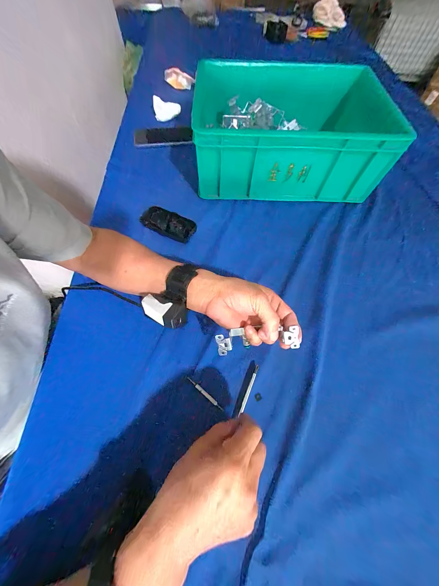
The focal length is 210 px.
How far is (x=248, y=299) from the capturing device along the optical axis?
0.888 feet

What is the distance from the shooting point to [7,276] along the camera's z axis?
230mm

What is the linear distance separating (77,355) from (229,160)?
469 millimetres

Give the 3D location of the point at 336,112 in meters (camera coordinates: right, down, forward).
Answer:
(0.316, -0.490, 0.574)

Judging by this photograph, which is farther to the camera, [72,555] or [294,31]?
[294,31]

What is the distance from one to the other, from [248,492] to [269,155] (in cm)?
49.7

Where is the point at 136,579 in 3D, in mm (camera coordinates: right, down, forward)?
(-66, 225, 167)

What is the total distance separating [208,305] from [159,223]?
251 mm

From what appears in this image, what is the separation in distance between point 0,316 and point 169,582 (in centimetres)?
29.3

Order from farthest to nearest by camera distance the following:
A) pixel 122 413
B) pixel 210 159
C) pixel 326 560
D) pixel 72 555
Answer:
1. pixel 210 159
2. pixel 122 413
3. pixel 326 560
4. pixel 72 555

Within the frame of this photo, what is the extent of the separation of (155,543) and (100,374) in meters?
0.260

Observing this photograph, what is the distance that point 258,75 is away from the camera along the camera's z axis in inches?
20.53

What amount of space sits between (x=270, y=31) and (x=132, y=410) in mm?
1658

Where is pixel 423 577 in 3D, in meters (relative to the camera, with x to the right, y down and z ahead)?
(0.229, 0.319, 0.238)

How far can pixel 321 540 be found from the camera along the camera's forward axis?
253mm

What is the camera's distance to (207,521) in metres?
0.179

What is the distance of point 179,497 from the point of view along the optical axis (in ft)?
0.611

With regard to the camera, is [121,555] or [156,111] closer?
[121,555]

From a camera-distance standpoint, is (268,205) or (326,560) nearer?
(326,560)

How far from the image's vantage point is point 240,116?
0.509 m

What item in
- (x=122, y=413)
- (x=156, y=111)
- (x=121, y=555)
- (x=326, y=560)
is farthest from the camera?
(x=156, y=111)

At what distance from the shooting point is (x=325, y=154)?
0.405 m

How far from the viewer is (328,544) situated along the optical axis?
0.825ft
